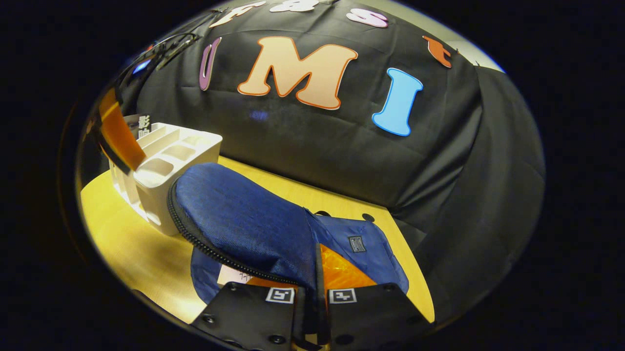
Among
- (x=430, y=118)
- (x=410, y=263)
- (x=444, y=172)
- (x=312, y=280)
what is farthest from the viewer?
(x=444, y=172)

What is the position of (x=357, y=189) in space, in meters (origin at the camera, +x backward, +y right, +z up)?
(-0.606, 0.175, -0.042)

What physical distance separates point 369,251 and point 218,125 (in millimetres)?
713

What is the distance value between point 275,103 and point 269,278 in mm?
546

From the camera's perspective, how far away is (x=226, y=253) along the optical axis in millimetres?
73

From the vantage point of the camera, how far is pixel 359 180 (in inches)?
23.02

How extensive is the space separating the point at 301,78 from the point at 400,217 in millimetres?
781

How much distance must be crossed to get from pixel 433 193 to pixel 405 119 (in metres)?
0.414

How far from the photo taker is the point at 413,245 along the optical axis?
2.184ft

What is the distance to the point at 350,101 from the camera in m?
0.441

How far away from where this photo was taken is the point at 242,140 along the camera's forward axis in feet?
1.830

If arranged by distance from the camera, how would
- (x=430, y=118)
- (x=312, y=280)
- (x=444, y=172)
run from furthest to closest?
(x=444, y=172) → (x=430, y=118) → (x=312, y=280)

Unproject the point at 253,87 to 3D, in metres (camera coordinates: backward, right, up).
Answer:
(-0.431, -0.213, 0.373)

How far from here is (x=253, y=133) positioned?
53.8cm

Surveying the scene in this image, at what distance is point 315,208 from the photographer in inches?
19.44

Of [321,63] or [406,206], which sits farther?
[406,206]

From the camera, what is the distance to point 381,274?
22.8cm

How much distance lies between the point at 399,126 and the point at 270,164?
0.512 metres

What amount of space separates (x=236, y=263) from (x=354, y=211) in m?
0.516

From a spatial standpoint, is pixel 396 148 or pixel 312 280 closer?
pixel 312 280

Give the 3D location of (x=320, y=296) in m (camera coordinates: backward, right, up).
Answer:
(-0.064, 0.004, -0.073)

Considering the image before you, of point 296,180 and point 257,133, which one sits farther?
point 296,180

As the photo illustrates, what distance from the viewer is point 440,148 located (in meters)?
0.482
